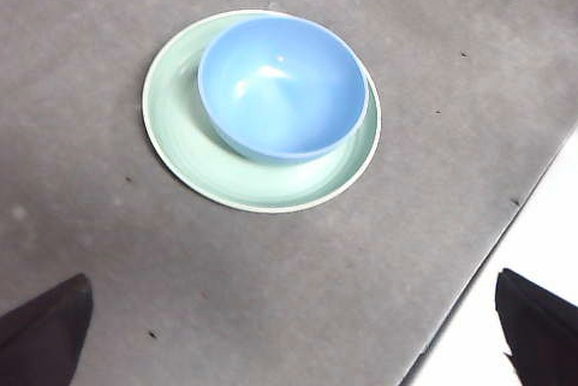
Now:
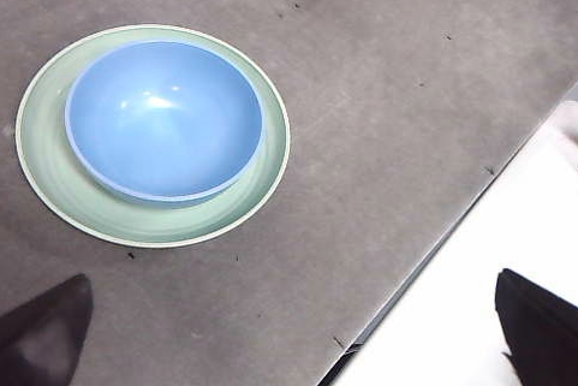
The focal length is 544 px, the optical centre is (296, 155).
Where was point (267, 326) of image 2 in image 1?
out of view
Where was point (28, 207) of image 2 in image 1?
hidden
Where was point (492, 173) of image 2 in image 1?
[517, 204]
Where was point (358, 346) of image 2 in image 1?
out of view
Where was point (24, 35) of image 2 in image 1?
[26, 105]
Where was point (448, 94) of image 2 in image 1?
[466, 119]
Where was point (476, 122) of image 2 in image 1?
[497, 147]
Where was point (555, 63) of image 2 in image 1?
[577, 70]
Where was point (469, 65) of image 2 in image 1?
[486, 83]
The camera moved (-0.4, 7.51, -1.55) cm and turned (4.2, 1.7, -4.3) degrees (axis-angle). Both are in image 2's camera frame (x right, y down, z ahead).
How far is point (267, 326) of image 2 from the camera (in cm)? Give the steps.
In image 1: out of view, so can't triangulate
Depth ≈ 38.0 cm
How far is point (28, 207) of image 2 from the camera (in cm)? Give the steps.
In image 1: hidden, so can't triangulate
Depth ≈ 38.7 cm
